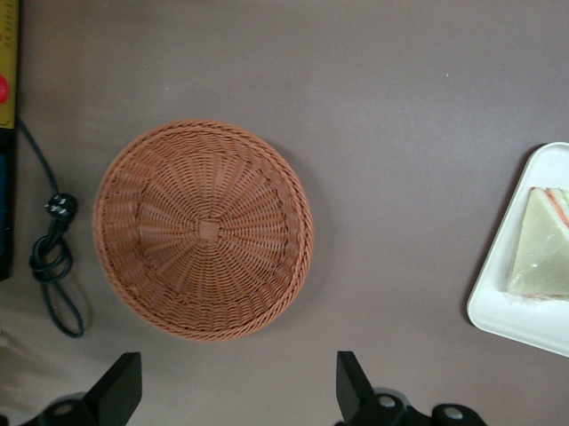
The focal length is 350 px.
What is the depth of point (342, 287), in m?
0.491
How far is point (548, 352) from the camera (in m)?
0.477
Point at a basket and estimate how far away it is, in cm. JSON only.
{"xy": [204, 230], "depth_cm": 48.0}
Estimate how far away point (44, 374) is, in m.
0.562
